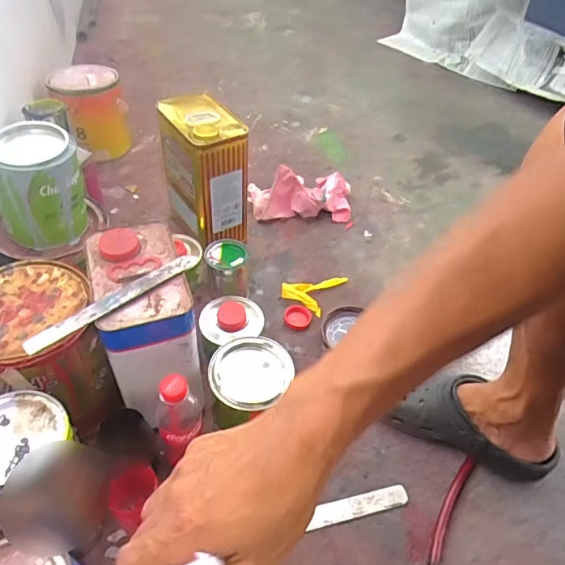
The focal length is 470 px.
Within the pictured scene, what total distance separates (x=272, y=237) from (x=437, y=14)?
4.397ft

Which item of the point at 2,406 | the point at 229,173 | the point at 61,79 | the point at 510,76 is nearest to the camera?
the point at 2,406

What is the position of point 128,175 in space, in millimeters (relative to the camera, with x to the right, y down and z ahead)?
(-394, -274, 1205)

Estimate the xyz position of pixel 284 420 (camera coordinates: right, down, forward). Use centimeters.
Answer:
(0.1, 8.6, 29.3)

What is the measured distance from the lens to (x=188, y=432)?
1.855 ft

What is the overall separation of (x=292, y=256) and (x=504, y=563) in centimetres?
61.0

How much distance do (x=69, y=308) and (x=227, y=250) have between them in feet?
1.022

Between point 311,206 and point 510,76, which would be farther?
point 510,76

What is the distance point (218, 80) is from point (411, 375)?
1.505 meters

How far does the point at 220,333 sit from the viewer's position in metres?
0.743

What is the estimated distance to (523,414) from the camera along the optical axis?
583 millimetres

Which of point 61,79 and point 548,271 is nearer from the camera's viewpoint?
point 548,271

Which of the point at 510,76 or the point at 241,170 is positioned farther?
the point at 510,76

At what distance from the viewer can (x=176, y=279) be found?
1.830 feet

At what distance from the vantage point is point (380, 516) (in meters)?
0.620

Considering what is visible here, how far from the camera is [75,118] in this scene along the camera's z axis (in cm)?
112.1

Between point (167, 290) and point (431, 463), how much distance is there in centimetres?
44.8

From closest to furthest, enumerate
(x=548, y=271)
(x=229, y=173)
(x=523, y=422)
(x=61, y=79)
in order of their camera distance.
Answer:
(x=548, y=271)
(x=523, y=422)
(x=229, y=173)
(x=61, y=79)

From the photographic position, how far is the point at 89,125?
113.9 centimetres

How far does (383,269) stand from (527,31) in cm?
100.0

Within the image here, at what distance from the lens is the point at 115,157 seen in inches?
47.79

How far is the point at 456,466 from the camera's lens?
67.2cm

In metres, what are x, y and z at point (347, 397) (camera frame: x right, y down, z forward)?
(0.039, 0.069, 0.282)
